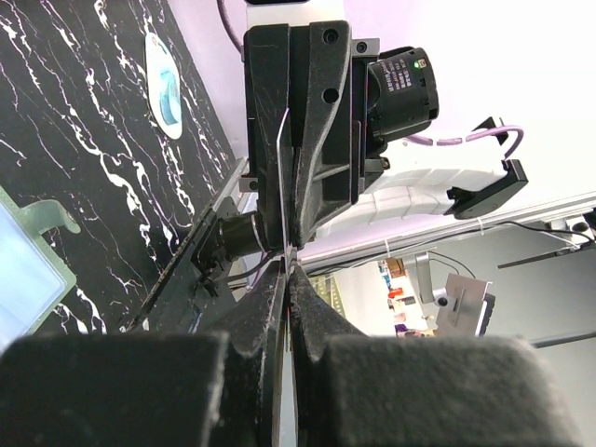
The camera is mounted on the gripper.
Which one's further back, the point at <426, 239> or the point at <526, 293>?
point at <526, 293>

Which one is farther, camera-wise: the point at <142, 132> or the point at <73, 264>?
point at <142, 132>

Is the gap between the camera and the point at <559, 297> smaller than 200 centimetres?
No.

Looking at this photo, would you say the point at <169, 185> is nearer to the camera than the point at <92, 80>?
No.

